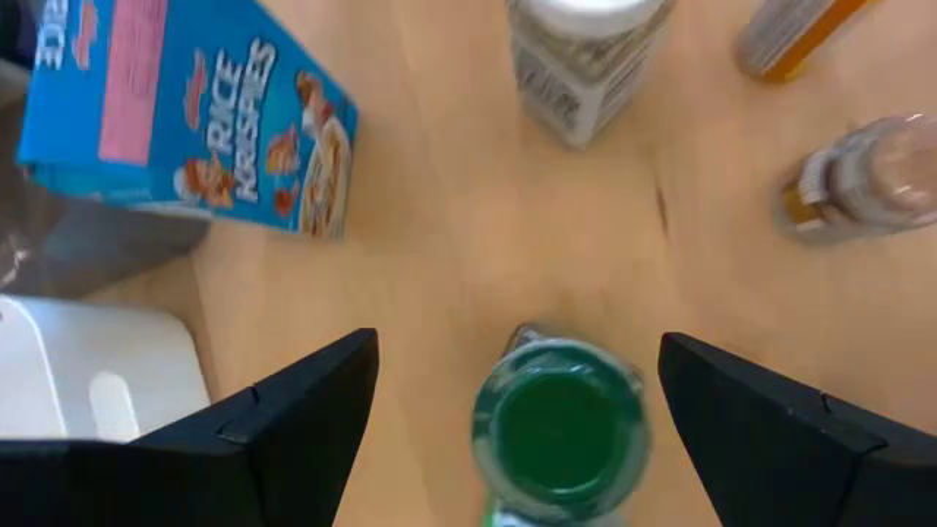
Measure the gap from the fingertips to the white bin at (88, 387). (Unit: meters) 0.175 metres.
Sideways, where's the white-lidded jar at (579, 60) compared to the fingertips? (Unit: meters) Right: 0.022 metres.
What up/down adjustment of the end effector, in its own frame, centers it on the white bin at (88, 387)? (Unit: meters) Down: 0.049 metres.
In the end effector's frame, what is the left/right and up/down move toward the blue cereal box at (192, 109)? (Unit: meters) Left: 0.091 metres, then up: 0.052 metres.
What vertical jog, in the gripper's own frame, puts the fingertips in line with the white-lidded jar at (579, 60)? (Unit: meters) Up: 0.066 metres.
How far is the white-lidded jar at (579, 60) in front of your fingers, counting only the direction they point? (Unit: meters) 0.063 metres.
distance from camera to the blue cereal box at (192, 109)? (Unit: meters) 0.135 metres.
